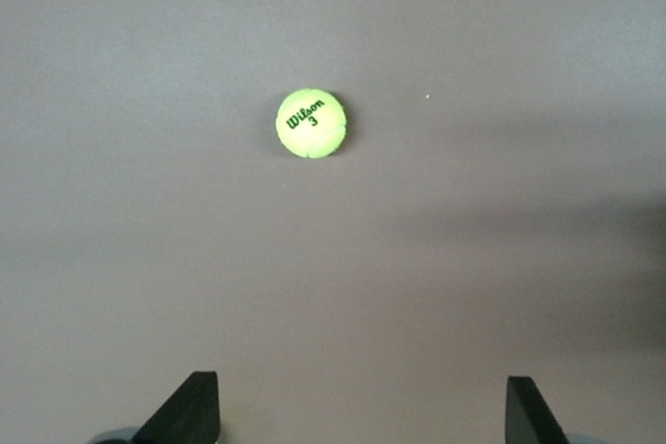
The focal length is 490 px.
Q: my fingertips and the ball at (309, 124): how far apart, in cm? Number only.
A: 34.1
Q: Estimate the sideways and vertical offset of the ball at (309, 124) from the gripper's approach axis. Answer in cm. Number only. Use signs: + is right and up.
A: -7.0, 12.5
